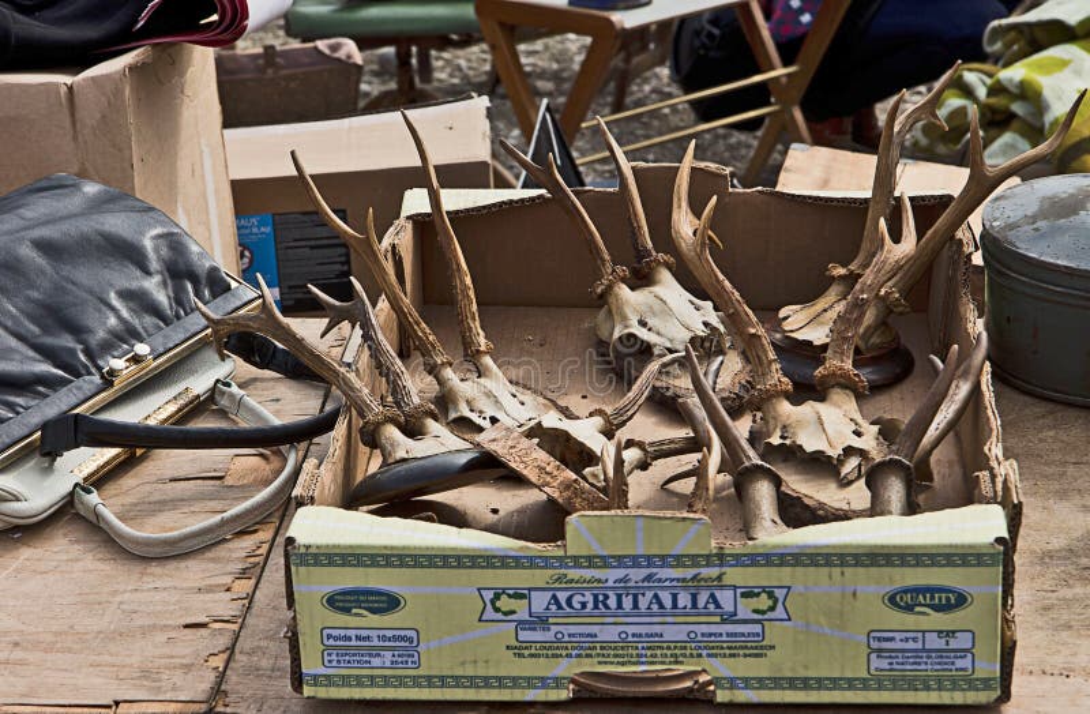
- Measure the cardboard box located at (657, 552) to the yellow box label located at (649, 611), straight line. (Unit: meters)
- 0.03 meters
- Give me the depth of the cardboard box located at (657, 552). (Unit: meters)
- Roughly 1.04 meters.
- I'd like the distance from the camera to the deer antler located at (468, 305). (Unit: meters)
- Roughly 1.37 meters from the viewpoint.
